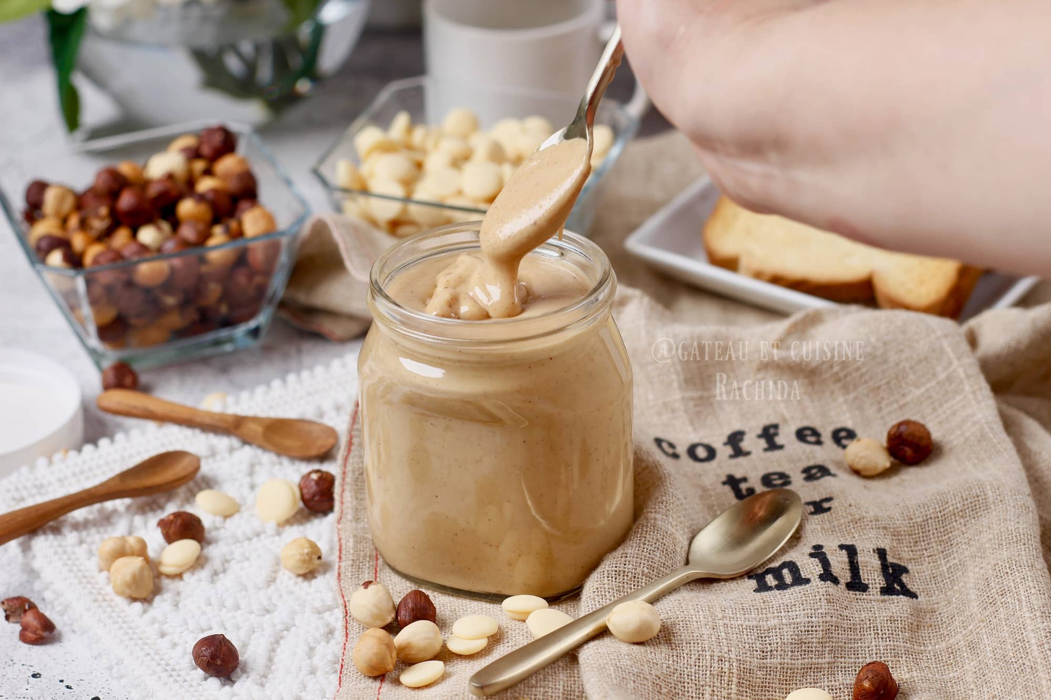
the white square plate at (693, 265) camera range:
58.5 centimetres
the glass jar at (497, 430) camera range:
41.1 centimetres
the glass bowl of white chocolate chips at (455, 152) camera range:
59.4 centimetres
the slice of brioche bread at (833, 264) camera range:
58.1 centimetres
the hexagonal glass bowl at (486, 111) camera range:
66.1 centimetres
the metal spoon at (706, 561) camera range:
43.8 centimetres
